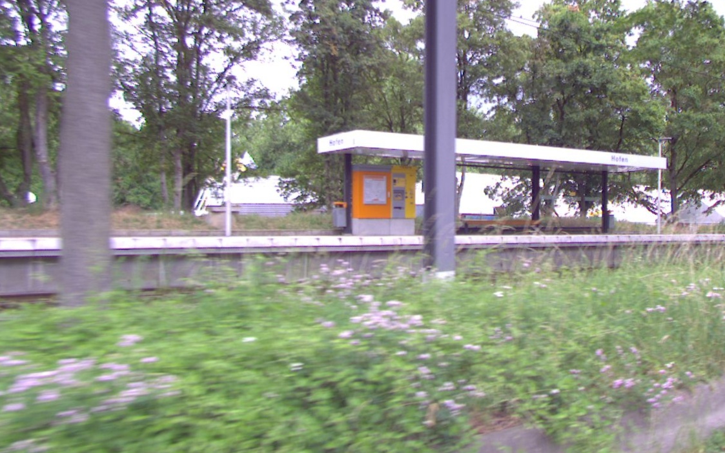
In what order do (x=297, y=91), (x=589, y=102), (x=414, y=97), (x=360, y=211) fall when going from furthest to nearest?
(x=589, y=102), (x=414, y=97), (x=297, y=91), (x=360, y=211)

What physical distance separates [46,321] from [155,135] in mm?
18205

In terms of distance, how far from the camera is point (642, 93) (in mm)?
26932

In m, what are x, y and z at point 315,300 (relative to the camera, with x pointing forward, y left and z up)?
(4.98, 0.35, -0.54)

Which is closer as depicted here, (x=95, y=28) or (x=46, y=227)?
(x=95, y=28)

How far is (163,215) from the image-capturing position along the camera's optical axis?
735 inches

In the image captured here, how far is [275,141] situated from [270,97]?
182 ft

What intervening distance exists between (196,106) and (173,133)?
326 centimetres

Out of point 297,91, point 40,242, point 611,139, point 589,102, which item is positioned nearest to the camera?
point 40,242

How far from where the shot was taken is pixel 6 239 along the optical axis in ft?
43.9

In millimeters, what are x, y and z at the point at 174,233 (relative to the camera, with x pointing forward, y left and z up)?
(17580, 4841, -167)

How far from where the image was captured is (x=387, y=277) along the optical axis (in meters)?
5.24

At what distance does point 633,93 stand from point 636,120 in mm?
1340

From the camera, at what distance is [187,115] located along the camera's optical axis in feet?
68.4

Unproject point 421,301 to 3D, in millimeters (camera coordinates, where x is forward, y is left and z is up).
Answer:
(4516, -424, -510)

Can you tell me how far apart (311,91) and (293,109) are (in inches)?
64.9

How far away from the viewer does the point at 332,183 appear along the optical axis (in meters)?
22.5

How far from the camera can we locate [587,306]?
15.3ft

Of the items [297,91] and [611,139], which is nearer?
[297,91]

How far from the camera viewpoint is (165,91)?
2045cm

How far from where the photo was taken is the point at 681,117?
31074mm

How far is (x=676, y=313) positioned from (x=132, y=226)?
15102 mm

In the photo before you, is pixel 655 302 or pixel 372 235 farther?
pixel 372 235
